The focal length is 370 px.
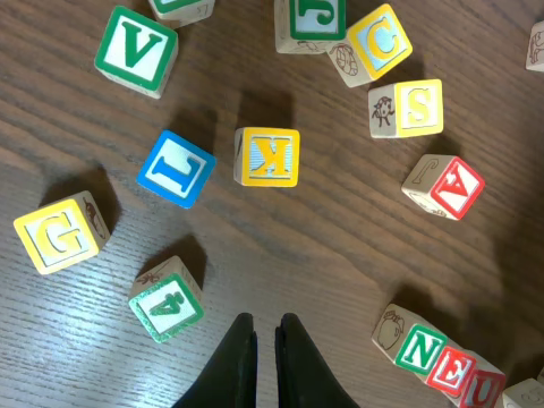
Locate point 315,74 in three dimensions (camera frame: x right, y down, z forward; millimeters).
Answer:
(26, -77, 220)

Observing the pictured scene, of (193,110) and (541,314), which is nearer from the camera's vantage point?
(193,110)

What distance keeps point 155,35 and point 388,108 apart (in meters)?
0.13

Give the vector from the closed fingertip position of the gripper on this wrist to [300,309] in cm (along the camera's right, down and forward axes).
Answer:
(2.2, 3.6, 14.8)

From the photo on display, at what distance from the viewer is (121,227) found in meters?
0.21

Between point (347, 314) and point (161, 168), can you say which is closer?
point (161, 168)

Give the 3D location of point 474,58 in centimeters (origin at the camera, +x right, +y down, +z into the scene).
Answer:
(13.3, -9.6, 24.3)

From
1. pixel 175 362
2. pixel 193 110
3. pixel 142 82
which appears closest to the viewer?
pixel 142 82

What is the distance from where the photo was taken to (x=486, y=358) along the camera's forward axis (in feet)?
0.95

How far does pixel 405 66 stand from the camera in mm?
233

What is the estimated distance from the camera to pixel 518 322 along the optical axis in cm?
29.0

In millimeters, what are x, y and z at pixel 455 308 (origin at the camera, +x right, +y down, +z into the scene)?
(135, 77, 273)

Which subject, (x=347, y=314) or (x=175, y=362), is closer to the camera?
(x=175, y=362)

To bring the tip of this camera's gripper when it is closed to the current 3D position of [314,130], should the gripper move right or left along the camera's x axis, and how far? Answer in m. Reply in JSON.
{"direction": "right", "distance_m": 0.029}

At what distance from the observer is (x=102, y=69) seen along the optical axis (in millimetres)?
165

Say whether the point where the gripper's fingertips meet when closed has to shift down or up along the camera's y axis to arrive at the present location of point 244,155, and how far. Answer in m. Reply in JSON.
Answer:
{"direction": "up", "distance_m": 0.058}

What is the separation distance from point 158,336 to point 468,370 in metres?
0.20

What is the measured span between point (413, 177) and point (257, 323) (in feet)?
0.45

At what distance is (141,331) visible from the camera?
0.22 meters

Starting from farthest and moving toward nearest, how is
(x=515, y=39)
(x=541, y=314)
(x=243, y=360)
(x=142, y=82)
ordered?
(x=541, y=314), (x=515, y=39), (x=142, y=82), (x=243, y=360)

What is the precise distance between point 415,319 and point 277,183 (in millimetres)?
131

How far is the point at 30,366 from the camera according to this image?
20.7 cm

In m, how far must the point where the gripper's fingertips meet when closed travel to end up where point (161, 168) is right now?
0.11

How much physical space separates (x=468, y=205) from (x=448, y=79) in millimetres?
84

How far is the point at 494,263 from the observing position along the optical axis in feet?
0.90

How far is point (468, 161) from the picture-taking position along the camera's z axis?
0.838 ft

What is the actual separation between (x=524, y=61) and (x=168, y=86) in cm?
23.7
